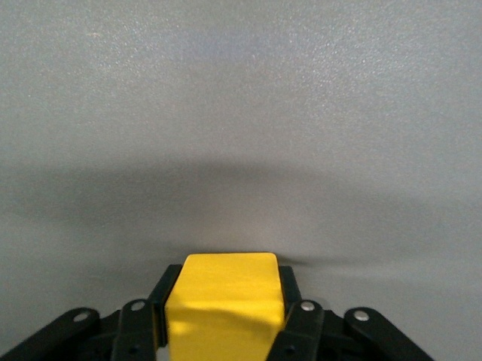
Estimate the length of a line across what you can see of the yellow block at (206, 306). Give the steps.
Actual size ≈ 4.7 cm
Edges: (165, 306), (283, 306)
Size in the image = 283 − 165 = 118 px
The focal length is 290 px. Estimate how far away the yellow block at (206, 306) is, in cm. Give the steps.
Depth = focal length × actual size / size in the image = 290 × 4.7 / 118 = 11.6 cm
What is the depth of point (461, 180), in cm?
15.9
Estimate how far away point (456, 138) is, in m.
0.155
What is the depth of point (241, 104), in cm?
15.2
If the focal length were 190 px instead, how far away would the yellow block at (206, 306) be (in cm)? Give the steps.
Depth = focal length × actual size / size in the image = 190 × 4.7 / 118 = 7.6 cm
